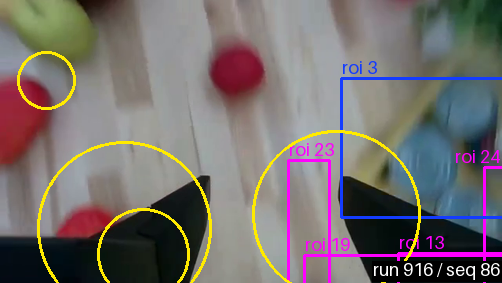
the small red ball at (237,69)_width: 61 millimetres
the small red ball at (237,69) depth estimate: 289 millimetres
